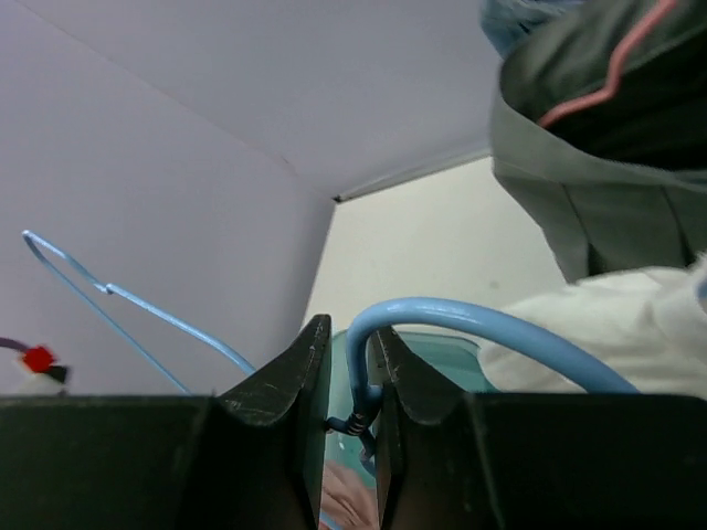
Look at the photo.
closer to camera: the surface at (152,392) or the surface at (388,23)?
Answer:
The surface at (388,23).
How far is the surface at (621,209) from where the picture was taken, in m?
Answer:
~0.237 m.
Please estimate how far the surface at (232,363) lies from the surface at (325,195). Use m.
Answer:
~0.483 m.
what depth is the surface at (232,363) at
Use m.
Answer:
~0.918 m.
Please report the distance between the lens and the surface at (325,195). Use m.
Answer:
~1.138 m.
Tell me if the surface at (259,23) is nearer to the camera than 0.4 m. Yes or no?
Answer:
No.
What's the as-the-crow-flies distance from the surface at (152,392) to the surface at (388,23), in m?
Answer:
~0.752 m.
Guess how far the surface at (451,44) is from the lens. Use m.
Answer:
~0.631 m.
